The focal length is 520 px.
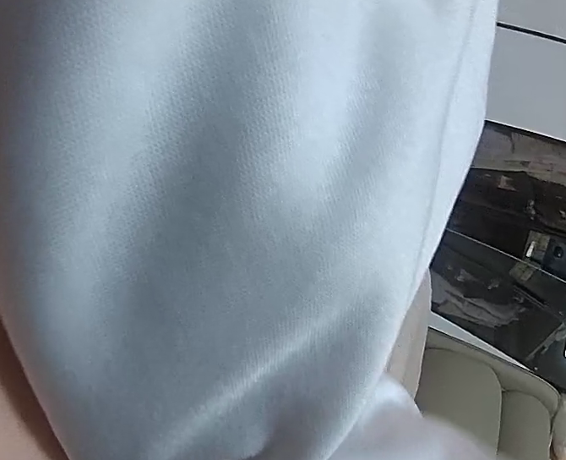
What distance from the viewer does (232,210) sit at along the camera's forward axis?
0.065 meters

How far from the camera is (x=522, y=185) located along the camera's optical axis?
6.515 feet

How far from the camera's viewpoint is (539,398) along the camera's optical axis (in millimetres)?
1543

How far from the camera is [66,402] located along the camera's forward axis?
0.222 ft

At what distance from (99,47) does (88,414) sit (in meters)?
0.052

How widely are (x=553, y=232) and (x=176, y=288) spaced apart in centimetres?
229.4

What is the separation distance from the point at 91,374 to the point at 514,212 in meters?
2.233

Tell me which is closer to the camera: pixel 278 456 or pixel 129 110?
pixel 129 110

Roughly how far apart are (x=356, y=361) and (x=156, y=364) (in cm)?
3.1

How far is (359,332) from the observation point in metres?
0.077

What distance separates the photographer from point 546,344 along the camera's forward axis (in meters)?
2.283

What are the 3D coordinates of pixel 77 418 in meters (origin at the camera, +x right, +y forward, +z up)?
(-0.030, 0.069, -0.028)

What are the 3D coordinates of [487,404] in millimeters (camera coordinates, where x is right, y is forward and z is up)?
(643, 1442, -502)

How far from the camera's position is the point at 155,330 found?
2.67 inches

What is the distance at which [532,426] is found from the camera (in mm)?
1451

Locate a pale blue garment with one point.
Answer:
(198, 116)
